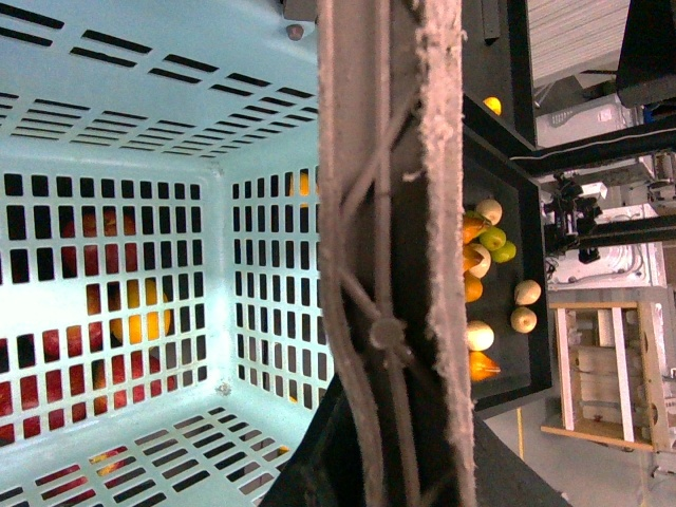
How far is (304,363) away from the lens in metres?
0.313

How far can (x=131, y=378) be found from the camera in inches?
12.41

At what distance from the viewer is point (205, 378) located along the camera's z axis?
1.173 feet

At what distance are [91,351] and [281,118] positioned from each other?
0.696 feet

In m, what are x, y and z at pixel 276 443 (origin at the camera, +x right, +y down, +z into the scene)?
(-0.046, 0.138, 0.315)

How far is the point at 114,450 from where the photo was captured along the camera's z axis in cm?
30.0

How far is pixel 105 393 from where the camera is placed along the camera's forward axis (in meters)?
0.302

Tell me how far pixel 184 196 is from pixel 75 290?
10.5 cm

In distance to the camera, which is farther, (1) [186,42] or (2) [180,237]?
(2) [180,237]

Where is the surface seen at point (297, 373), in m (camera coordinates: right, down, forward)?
(-0.031, 0.086, 0.320)

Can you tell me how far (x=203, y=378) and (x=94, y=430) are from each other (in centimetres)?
8.7

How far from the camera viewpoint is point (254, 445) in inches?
12.28

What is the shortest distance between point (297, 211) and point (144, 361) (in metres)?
0.165

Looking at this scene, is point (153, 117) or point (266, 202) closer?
point (153, 117)

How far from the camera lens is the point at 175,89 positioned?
0.661 feet

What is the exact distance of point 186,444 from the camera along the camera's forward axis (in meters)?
0.311

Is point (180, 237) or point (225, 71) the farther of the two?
point (180, 237)

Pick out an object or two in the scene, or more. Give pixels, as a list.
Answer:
- basket handle [386,211]
